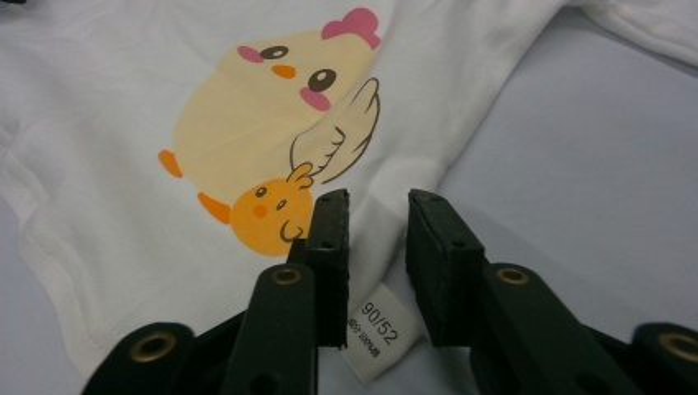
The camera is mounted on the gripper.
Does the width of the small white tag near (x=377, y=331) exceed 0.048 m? no
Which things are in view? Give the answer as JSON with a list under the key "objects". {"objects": ["white garment with a cartoon print", "clothing tag", "black gripper", "pale surface"]}
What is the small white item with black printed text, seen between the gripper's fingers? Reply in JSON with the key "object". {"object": "clothing tag"}
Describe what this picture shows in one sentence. A black robotic gripper is positioned over a white garment with a cartoon chicken and chick printed on it, lying on a pale surface.
